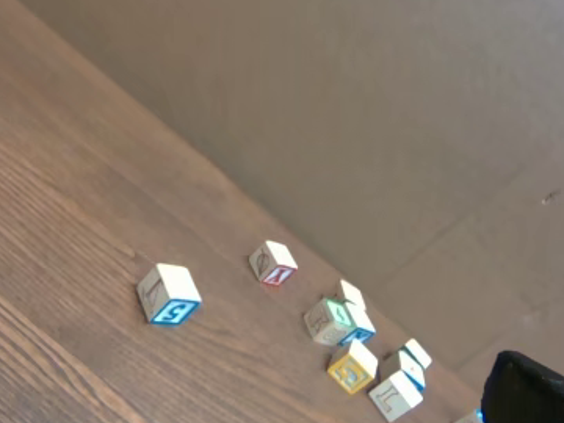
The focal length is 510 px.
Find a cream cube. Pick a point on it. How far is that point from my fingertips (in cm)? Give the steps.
Where the fingertips would meet: pixel (207, 380), depth ≈ 9.5 cm
Cream cube: pixel (166, 290), depth ≈ 34.7 cm
Ahead = object depth - fingertip depth = 34.7 - 9.5 = 25.2 cm
Right of the fingertips ≈ -3.0 cm
Down from the fingertips ≈ 2.8 cm
Total distance = √(ahead² + right² + down²) = √(25.2² + (-3.0)² + 2.8²) = 25.5 cm
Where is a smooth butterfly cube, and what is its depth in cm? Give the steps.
Position in the image: (354, 362)
Edges: (338, 351), (369, 382)
Size in the image = √((369 - 338)² + (382 - 351)²) = 44 px
Physical size ≈ 3.6 cm
Depth = focal length × physical size / size in the image = 510 × 3.6 / 44 = 41.7 cm
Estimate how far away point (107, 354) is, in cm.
31.1
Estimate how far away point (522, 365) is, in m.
0.084
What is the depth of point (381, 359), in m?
0.543
